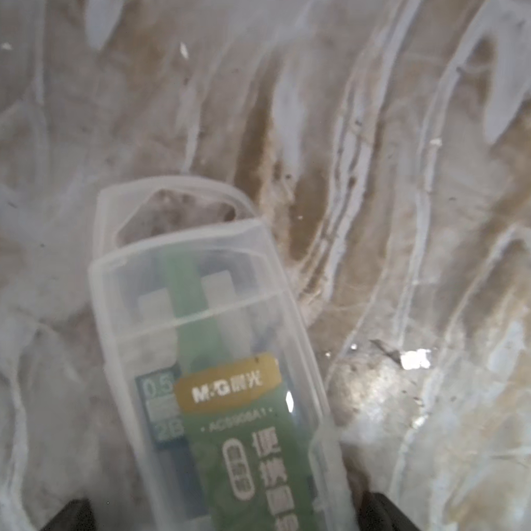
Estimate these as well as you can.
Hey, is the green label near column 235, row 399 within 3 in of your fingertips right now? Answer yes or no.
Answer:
Yes.
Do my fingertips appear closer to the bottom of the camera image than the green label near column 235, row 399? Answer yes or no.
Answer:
Yes.
